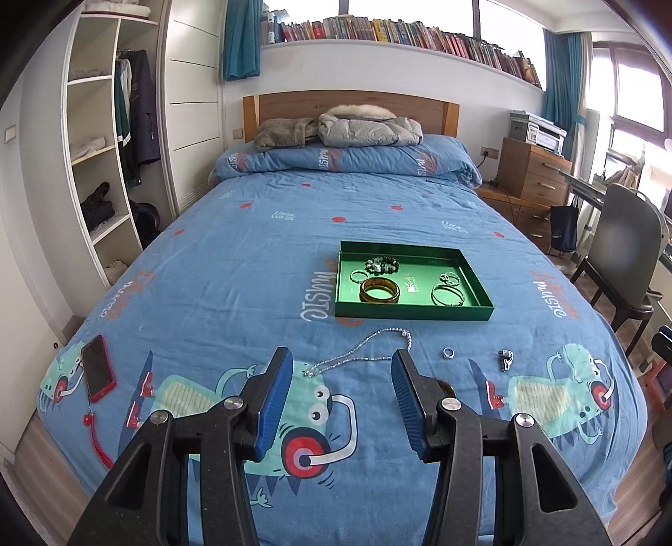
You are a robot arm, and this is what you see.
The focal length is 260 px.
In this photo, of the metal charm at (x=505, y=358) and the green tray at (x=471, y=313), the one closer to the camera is the metal charm.
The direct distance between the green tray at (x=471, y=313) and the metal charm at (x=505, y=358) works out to 108 mm.
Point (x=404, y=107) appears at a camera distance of 1462 mm.
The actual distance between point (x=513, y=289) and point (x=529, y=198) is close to 1500 mm.
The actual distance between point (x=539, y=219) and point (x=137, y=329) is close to 2343 mm.
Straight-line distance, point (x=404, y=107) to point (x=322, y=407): 1876 mm.
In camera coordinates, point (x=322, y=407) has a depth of 322 mm.
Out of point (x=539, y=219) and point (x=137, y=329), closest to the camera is point (x=137, y=329).
